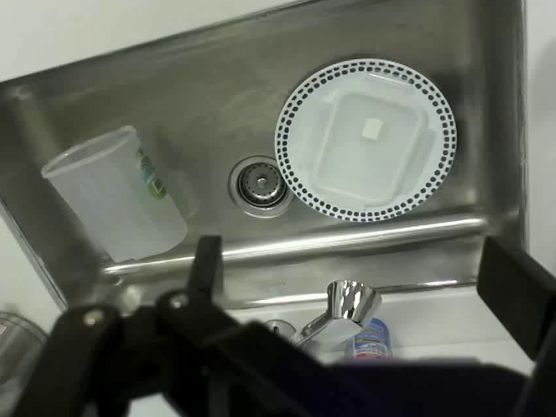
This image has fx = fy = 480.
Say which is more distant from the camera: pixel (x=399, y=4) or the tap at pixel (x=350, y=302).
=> pixel (x=399, y=4)
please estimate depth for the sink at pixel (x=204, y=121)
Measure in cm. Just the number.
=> 75.8
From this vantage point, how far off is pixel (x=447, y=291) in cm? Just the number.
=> 71.5
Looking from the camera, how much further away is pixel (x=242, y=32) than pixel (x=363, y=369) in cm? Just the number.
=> 56.8
